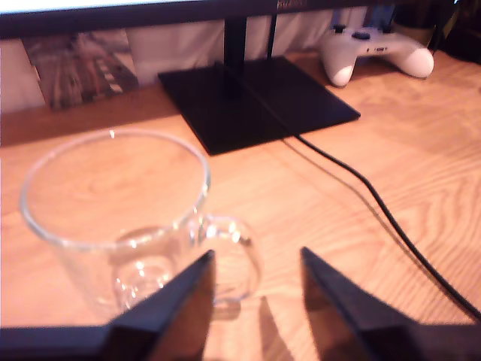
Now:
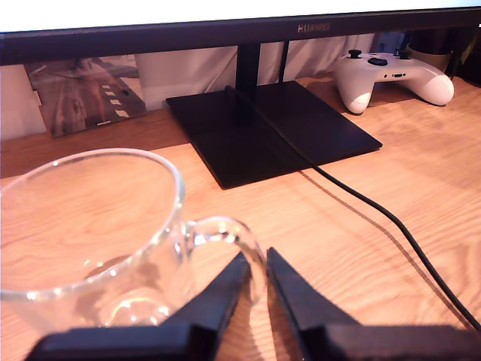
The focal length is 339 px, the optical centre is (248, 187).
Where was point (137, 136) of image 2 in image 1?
[130, 109]
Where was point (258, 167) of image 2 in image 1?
[243, 136]
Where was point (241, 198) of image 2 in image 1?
[227, 164]
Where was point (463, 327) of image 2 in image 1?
[417, 269]
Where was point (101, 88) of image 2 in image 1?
[96, 63]
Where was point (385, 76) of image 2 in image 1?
[368, 50]
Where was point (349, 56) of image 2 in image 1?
[334, 31]
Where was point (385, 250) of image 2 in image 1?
[353, 206]
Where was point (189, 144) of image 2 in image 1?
[180, 116]
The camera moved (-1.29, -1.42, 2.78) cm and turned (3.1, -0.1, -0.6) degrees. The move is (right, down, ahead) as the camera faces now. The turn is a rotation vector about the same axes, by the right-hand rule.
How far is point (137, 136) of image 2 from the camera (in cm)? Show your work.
Same point in image 1: (130, 109)
Lens distortion: small
With the camera's turn undone = (130, 109) rotated by (-3.1, 0.1, 0.6) degrees = (133, 127)
Disparity in y = 127 - 136 = -9 px, too small to triangulate
Estimated depth: about 35.5 cm
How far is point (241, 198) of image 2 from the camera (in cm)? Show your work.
Same point in image 1: (227, 164)
Lens distortion: small
With the camera's turn undone = (227, 164) rotated by (-3.1, 0.1, 0.6) degrees = (228, 182)
Disparity in y = 182 - 198 = -16 px
Pixels from centre = 182 - 187 = -5 px
Depth = (focal length * move down - pixels from centre * move ahead) / disparity = (339 * (-1.42) - (-5) * 2.78) / (-16) = (-481.38 - (-13.9)) / (-16) = -467.48 / (-16) = 29.2 cm
